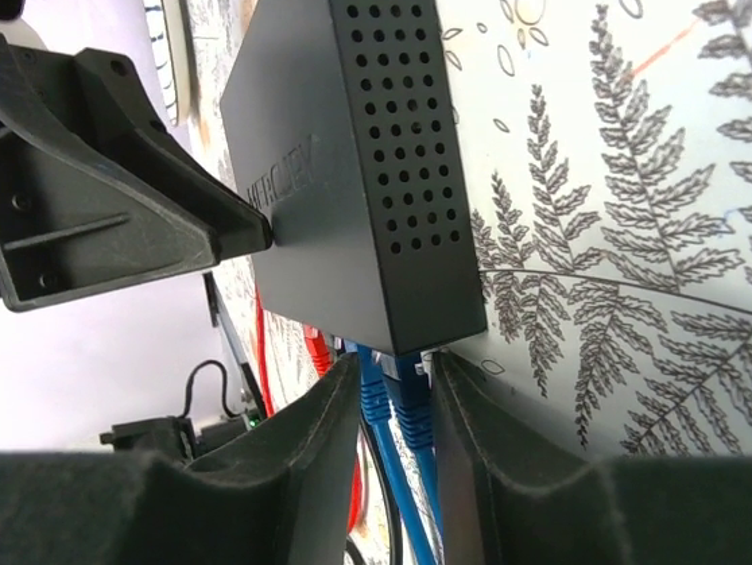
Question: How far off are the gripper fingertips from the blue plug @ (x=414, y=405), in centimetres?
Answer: 1.3 centimetres.

